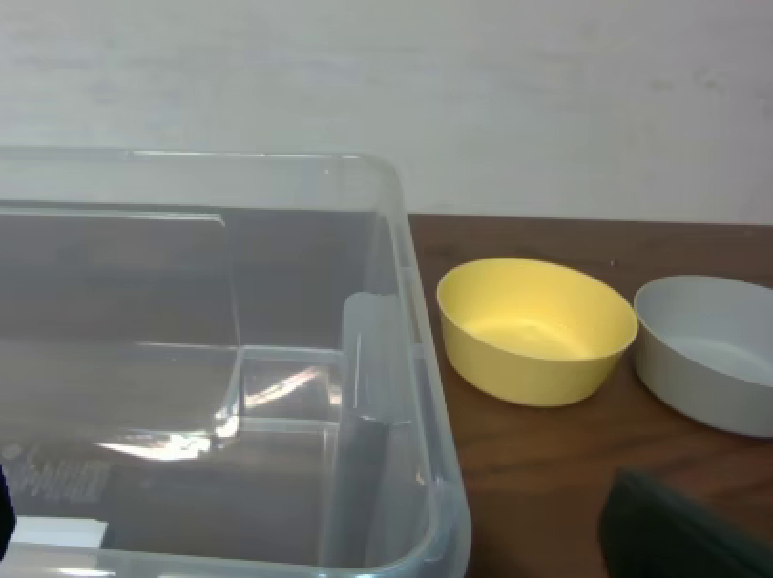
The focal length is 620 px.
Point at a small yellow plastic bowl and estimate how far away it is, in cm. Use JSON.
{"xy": [537, 321], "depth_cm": 44.3}
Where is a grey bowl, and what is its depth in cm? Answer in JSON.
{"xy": [752, 363], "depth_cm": 40.2}
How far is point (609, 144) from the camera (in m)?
0.550
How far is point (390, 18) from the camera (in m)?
0.505
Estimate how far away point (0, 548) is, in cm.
9.4
